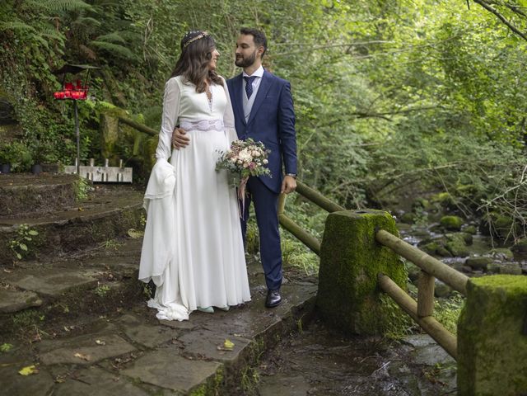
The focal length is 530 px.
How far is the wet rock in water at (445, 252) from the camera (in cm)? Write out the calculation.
Edge pixels: (435, 251), (453, 255)
Real span ≈ 39.0 cm
Span in pixels = sqrt((453 - 435)^2 + (255 - 251)^2) = 18 px
Depth = focal length * real span / span in pixels = 530 * 39.0 / 18 = 1148.3 cm
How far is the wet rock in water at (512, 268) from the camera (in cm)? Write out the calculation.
Edge pixels: (500, 269), (521, 269)
Real span ≈ 40.1 cm
Span in pixels = 521 - 500 = 21 px
Depth = focal length * real span / span in pixels = 530 * 40.1 / 21 = 1012.0 cm
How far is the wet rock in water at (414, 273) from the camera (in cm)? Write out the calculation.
Edge pixels: (411, 263), (411, 281)
Real span ≈ 32.8 cm
Span in pixels = 281 - 263 = 18 px
Depth = focal length * real span / span in pixels = 530 * 32.8 / 18 = 965.8 cm
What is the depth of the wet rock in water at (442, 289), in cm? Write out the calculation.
Edge pixels: (437, 279), (437, 297)
Real span ≈ 28.6 cm
Span in pixels = 297 - 279 = 18 px
Depth = focal length * real span / span in pixels = 530 * 28.6 / 18 = 842.1 cm
